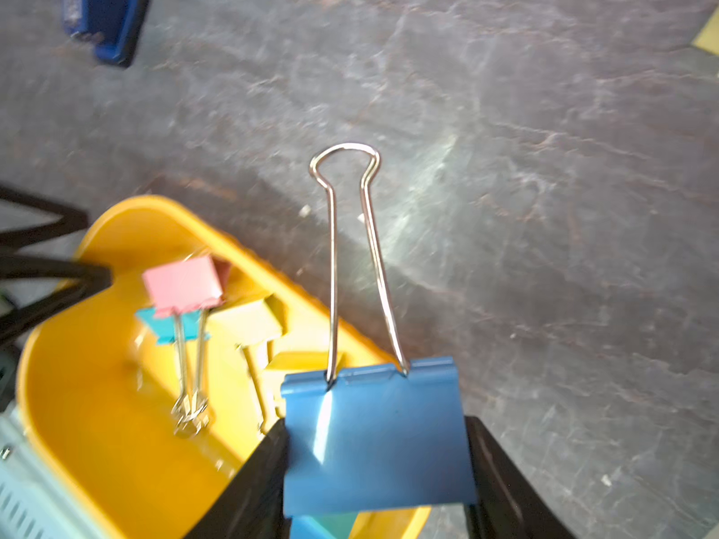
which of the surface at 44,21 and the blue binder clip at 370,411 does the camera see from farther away the surface at 44,21
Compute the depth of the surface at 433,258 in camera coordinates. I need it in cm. ~21.4 centimetres
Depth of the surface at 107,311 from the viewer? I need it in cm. ~23.1 centimetres
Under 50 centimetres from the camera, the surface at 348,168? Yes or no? yes
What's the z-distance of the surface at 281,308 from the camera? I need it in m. ~0.229 metres
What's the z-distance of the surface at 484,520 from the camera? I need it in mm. ~65 millimetres
